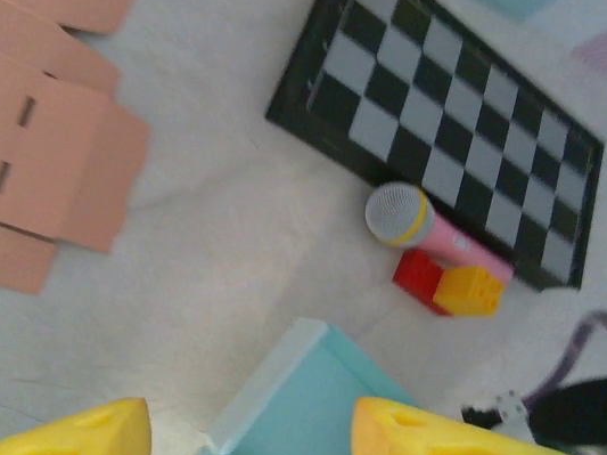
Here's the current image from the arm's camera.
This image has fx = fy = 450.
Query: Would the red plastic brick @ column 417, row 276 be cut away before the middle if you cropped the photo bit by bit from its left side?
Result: No.
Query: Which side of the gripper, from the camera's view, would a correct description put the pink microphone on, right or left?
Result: Right.
